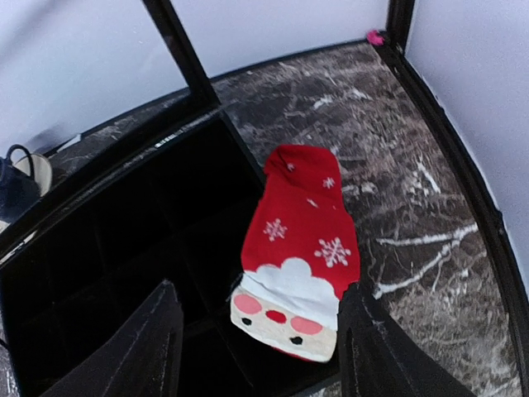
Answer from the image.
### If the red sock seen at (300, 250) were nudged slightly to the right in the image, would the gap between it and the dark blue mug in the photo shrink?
no

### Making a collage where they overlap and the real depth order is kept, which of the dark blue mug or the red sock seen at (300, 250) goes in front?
the red sock

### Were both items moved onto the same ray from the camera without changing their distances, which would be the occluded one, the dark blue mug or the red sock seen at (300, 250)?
the dark blue mug

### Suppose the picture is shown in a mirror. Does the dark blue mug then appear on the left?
no

